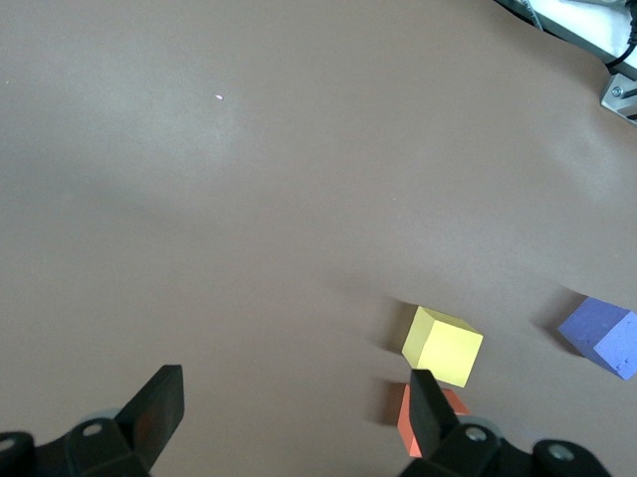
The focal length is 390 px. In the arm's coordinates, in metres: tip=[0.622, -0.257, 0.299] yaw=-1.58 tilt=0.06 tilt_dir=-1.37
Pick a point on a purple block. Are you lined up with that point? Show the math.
Purple block: pixel (600, 328)
Where the gripper would land: (298, 275)
Gap right in the picture ≈ 0.348 m
Gap up in the picture ≈ -0.063 m
Picture right, in the arm's axes = (cos(yaw), sin(yaw)) = (cos(-1.58), sin(-1.58)) = (-0.009, -1.000)
Picture up, in the arm's axes = (-sin(yaw), cos(yaw)) = (1.000, -0.009)
Move = gap right * picture right + gap up * picture up = 0.348 * (-0.009, -1.000) + (-0.063) * (1.000, -0.009) = (-0.066, -0.347) m
Target = tip + move = (0.622, -0.257) + (-0.066, -0.347) = (0.556, -0.604) m
Length of the move = sqrt((-0.066)^2 + (-0.347)^2) = 0.353 m
Lined up (within 0.02 m)? 0.353 >= 0.02, so no
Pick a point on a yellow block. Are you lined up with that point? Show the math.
Yellow block: pixel (441, 343)
Where the gripper would land: (298, 275)
Gap right in the picture ≈ 0.155 m
Gap up in the picture ≈ -0.070 m
Picture right, in the arm's axes = (cos(yaw), sin(yaw)) = (cos(-1.58), sin(-1.58)) = (-0.009, -1.000)
Picture up, in the arm's axes = (-sin(yaw), cos(yaw)) = (1.000, -0.009)
Move = gap right * picture right + gap up * picture up = 0.155 * (-0.009, -1.000) + (-0.070) * (1.000, -0.009) = (-0.071, -0.154) m
Target = tip + move = (0.622, -0.257) + (-0.071, -0.154) = (0.551, -0.411) m
Length of the move = sqrt((-0.071)^2 + (-0.154)^2) = 0.170 m
Lined up (within 0.02 m)? 0.170 >= 0.02, so no
